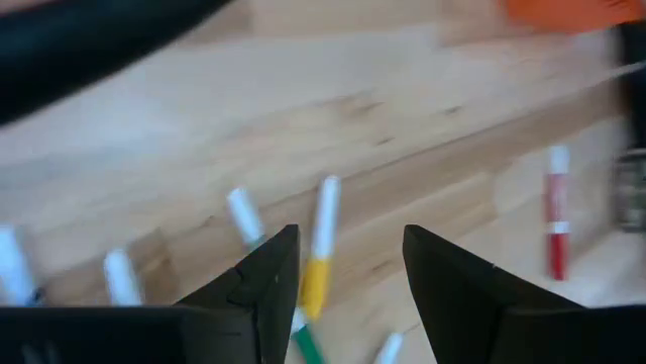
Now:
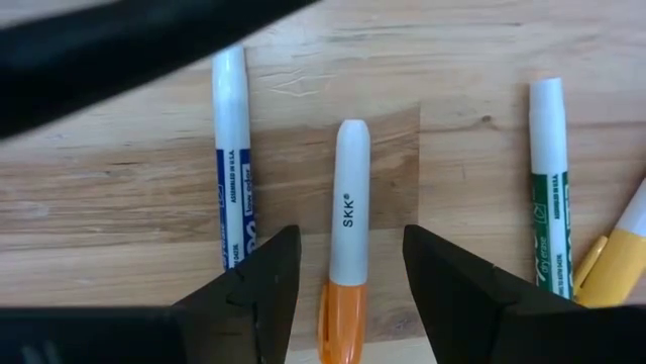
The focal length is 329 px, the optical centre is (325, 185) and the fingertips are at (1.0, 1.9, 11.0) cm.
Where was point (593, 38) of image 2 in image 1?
[250, 163]
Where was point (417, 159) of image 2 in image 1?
[169, 260]
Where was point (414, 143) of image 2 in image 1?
[165, 250]
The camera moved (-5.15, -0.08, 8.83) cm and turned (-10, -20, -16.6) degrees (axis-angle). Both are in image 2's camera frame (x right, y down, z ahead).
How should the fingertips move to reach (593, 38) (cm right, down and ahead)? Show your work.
Same point in image 1: (250, 163)
Lens distortion: small
Corrected for the turn = (250, 163) rotated by (10, 20, 16.6) degrees = (383, 101)
Disparity in x = 383 − 593 = -210 px
Pixels from centre = 383 − 325 = 58 px
Depth = (focal length × move right − pixels from centre × move ahead) / disparity = (329 × (-5.15) − 58 × 8.83) / (-210) = (-1694.35 − 512.14) / (-210) = -2206.49 / (-210) = 10.5 cm
Right of the camera = (x − centre x) × depth / focal length = (593 − 325) × 10.5 / 329 = 8.6 cm
Down from the camera = (y − centre y) × depth / focal length = (38 − 185) × 10.5 / 329 = -4.7 cm
Offset = (right, down, depth) − fingertips = (8.6, -4.7, 10.5) − (1.0, 1.9, 11.0) = (7.6, -6.6, -0.5) cm
Between the fingers? no
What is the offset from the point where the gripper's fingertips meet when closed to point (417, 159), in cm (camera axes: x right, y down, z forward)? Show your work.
Same point in image 1: (169, 260)
Lens distortion: small
Corrected for the turn = (169, 260) rotated by (10, 20, 16.6) degrees = (289, 171)
Disparity in x = 289 − 417 = -128 px
Pixels from centre = 289 − 325 = -36 px
Depth = (focal length × move right − pixels from centre × move ahead) / disparity = (329 × (-5.15) − (-36) × 8.83) / (-128) = (-1694.35 − (-317.88)) / (-128) = -1376.47 / (-128) = 10.8 cm
Right of the camera = (x − centre x) × depth / focal length = (417 − 325) × 10.8 / 329 = 3.0 cm
Down from the camera = (y − centre y) × depth / focal length = (159 − 185) × 10.8 / 329 = -0.9 cm
Offset = (right, down, depth) − fingertips = (3.0, -0.9, 10.8) − (1.0, 1.9, 11.0) = (2.0, -2.8, -0.2) cm
Between the fingers? no
